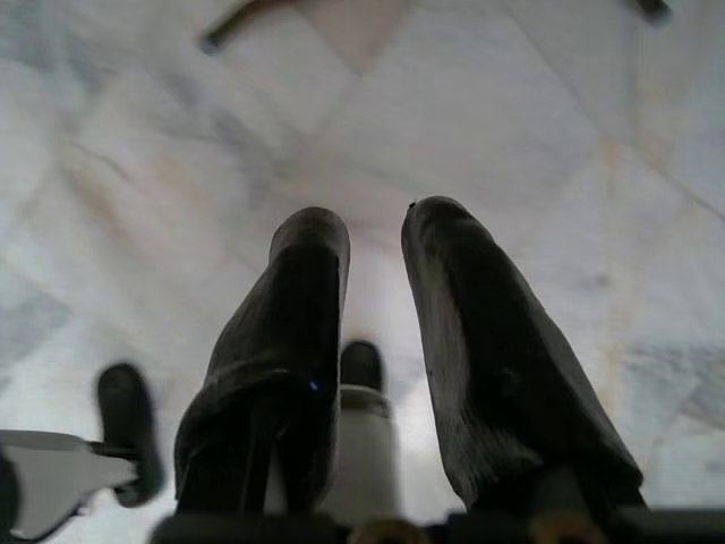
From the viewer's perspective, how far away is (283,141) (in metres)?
0.659

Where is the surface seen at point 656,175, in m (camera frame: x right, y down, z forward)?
(0.428, -0.134, 0.667)

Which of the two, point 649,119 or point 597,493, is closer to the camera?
point 597,493

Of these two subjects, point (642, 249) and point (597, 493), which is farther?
point (642, 249)

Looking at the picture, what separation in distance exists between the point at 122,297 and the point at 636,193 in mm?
749

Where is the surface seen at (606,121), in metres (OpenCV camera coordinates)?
(0.358, -0.212, 0.672)

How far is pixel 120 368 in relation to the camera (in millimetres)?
580

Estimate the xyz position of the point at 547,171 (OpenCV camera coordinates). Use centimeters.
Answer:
(26.8, -13.8, 66.4)

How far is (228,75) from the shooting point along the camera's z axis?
664 millimetres

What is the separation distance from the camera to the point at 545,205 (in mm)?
662

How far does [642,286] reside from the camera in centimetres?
65.7

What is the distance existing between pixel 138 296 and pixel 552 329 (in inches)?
26.09

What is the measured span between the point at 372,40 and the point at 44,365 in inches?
25.91

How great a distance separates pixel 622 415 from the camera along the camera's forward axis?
656 millimetres

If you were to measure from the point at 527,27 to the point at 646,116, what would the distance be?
21.7 centimetres

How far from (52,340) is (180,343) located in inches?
7.17

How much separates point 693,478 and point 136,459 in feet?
2.469

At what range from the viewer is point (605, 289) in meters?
0.657

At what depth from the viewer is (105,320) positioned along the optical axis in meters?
0.655

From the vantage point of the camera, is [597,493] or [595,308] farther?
[595,308]

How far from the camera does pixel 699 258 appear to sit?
2.164ft
